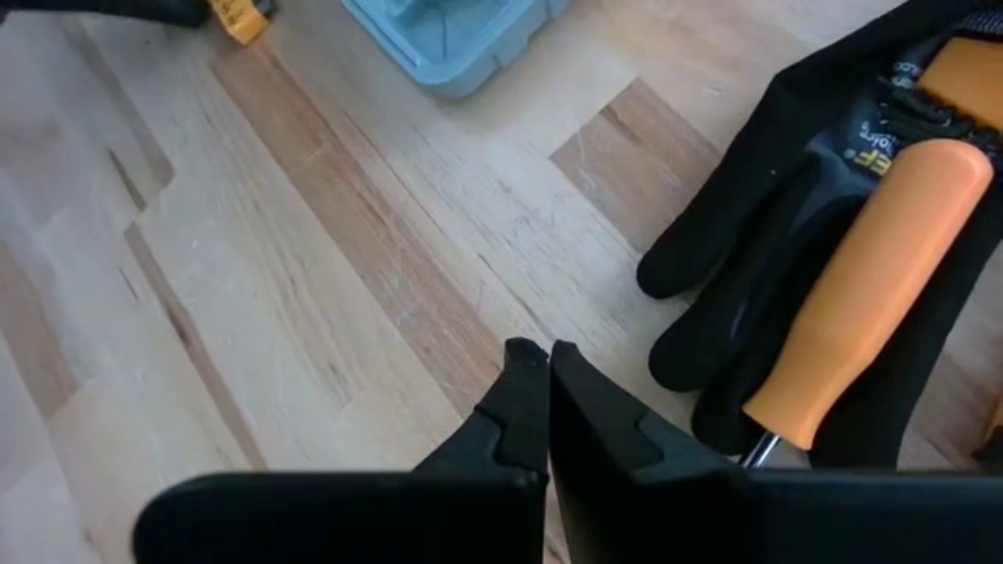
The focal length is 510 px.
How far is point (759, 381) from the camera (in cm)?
15.2
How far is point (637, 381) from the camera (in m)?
0.172
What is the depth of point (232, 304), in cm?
22.4
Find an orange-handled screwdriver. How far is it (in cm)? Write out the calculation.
Location: (870, 298)
Edge pixels: (773, 433), (961, 142)
Size in pixels = √((961 - 773)² + (433 - 142)²) = 346 px
True size ≈ 9.0 cm
Depth = focal length · true size / size in pixels = 510 · 9.0 / 346 = 13.3 cm
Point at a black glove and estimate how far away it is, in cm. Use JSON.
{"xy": [784, 235], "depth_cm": 15.4}
